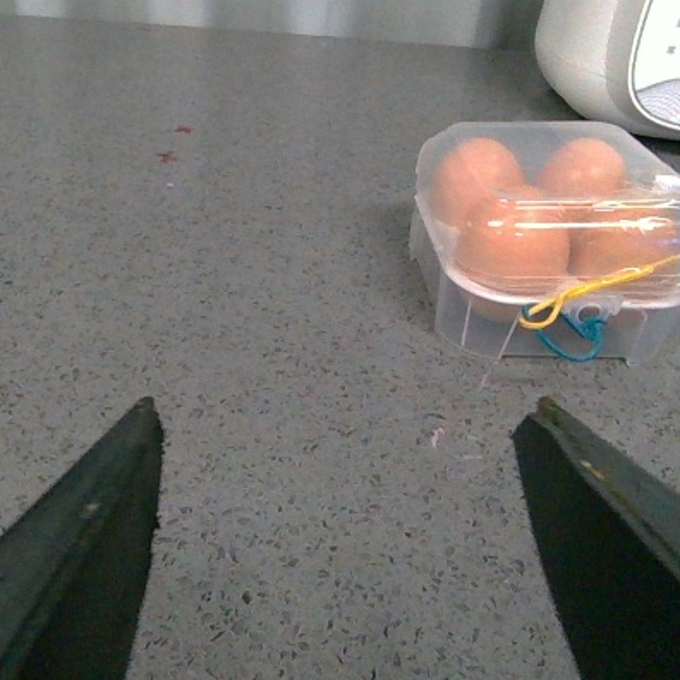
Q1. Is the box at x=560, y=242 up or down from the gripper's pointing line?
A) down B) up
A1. A

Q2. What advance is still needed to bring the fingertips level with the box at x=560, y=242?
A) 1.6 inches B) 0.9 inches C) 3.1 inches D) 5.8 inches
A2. D

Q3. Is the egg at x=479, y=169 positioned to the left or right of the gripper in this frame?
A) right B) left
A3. A

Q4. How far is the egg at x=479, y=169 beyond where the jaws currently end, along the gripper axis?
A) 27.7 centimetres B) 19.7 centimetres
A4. B

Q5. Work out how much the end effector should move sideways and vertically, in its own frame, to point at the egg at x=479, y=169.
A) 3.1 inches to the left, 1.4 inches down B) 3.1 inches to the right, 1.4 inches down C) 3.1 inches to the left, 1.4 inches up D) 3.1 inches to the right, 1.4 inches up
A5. B

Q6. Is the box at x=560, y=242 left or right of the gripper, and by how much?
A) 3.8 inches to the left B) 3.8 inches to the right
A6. B

